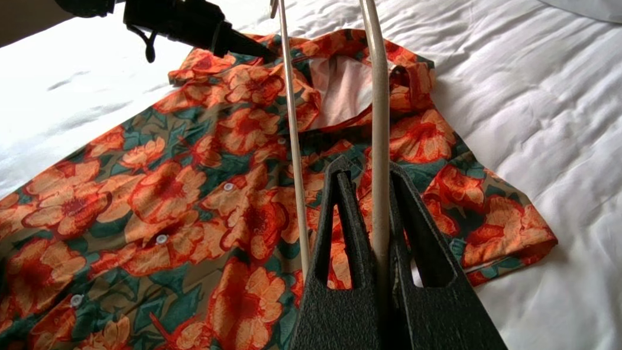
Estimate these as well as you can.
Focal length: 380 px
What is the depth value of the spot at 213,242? Close to 47.3cm.
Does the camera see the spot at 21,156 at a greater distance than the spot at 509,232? yep
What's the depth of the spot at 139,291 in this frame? About 44.0cm.
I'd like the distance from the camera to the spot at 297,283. About 41.6cm from the camera.
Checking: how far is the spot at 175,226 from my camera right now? The camera is 49.2cm from the spot at 175,226.
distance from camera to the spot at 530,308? Around 37.4cm.
